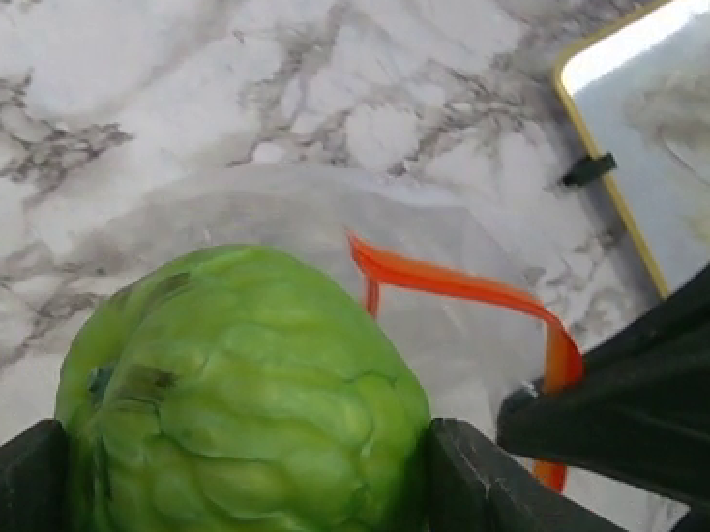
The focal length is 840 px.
the pale green cabbage ball at pixel column 244, row 445 distance from viewpoint: 117 mm
farther from viewpoint the spot at column 511, row 18 vs the spot at column 513, row 503: the spot at column 511, row 18
greater camera distance (the spot at column 509, row 4, the spot at column 395, row 118): the spot at column 509, row 4
distance camera to the spot at column 562, row 231: 625 mm
the spot at column 596, row 22 depth from viewpoint: 741 mm
depth to the spot at column 476, row 380: 258 mm
